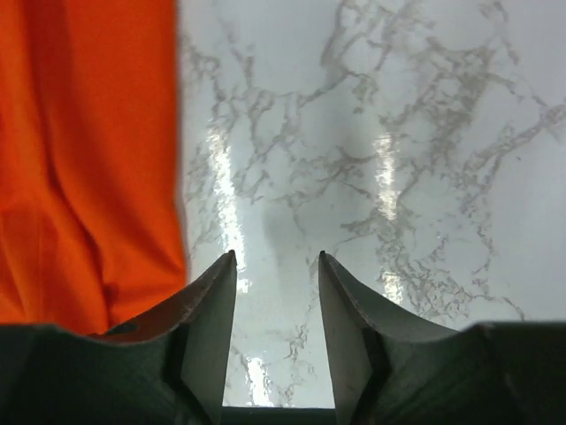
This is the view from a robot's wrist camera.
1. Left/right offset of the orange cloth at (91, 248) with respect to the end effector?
left: 3.9 inches
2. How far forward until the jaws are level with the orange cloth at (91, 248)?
0.9 inches
